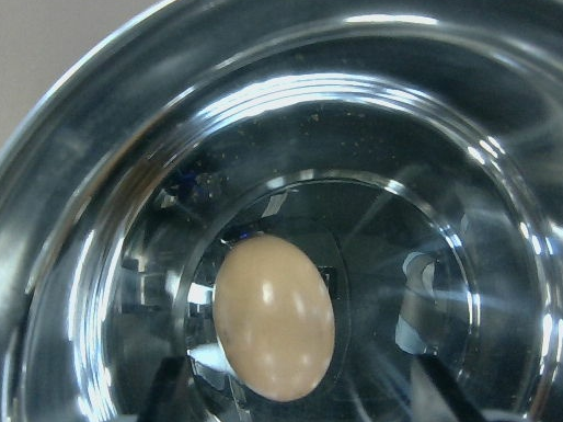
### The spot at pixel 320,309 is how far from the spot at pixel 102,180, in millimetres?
Approximately 91 millimeters.

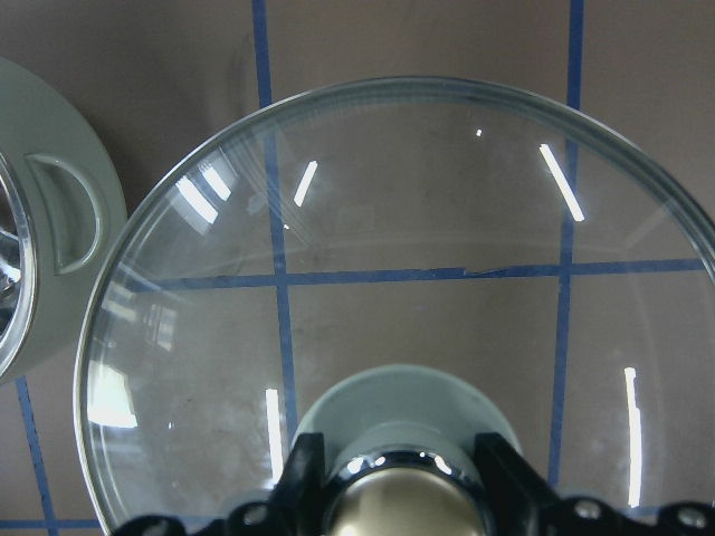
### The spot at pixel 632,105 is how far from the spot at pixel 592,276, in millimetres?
Approximately 136 millimeters.

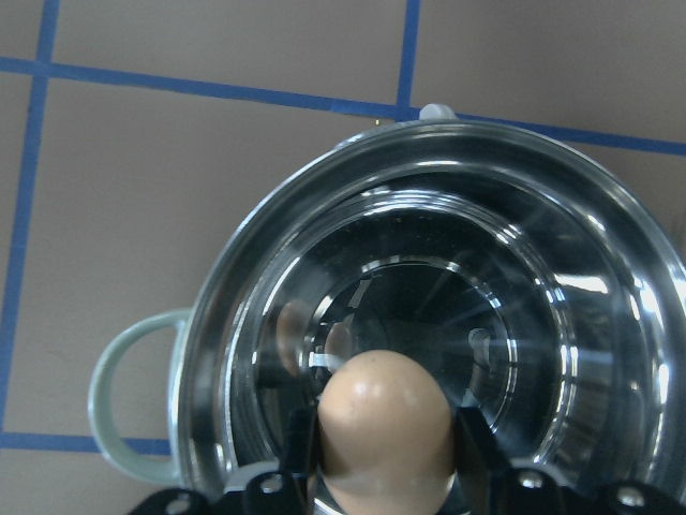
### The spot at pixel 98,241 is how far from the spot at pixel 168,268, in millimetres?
Approximately 48 millimeters.

